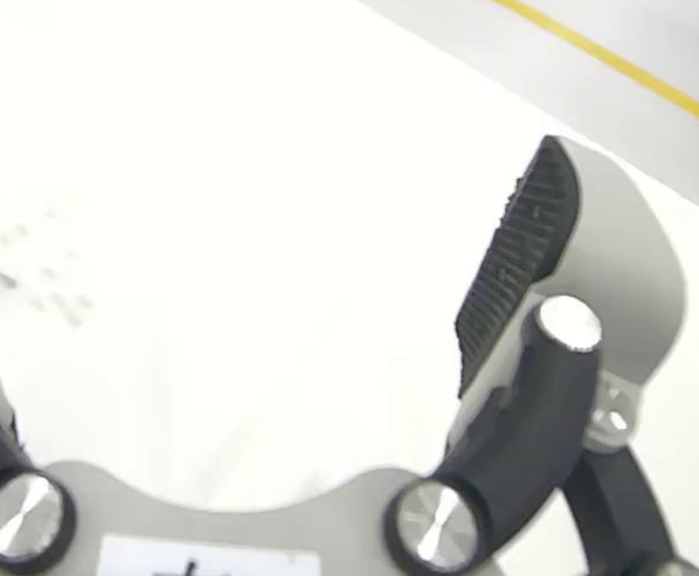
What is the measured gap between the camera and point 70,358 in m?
0.246

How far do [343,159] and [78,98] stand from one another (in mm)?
172

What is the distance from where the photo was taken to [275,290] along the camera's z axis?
0.297 metres

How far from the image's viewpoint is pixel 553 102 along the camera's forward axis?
1664 millimetres

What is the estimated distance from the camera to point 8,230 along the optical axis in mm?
260

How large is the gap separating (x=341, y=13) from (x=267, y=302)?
0.867ft

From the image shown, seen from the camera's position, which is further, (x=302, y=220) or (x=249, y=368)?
(x=302, y=220)

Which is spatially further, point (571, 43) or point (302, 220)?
point (571, 43)

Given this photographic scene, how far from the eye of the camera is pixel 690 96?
188.8 cm

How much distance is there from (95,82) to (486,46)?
5.320ft

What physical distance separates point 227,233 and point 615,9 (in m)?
2.234

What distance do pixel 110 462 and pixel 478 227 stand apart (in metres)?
0.242

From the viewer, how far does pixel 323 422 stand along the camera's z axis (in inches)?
10.87

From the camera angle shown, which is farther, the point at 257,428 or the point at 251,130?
the point at 251,130

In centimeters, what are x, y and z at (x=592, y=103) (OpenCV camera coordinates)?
(70.3, -53.0, 171.0)

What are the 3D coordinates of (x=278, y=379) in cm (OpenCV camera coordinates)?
(-3.2, 4.3, 27.7)

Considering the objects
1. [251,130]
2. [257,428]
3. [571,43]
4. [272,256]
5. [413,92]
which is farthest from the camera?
[571,43]

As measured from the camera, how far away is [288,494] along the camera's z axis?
25.7 cm

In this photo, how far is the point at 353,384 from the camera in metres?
0.289

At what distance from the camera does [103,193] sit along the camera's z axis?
0.287m

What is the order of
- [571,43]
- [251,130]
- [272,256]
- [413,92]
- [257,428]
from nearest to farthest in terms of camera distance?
[257,428] → [272,256] → [251,130] → [413,92] → [571,43]

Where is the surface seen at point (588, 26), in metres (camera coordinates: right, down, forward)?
(0.821, -0.873, 1.936)

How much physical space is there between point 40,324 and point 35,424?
0.147 ft
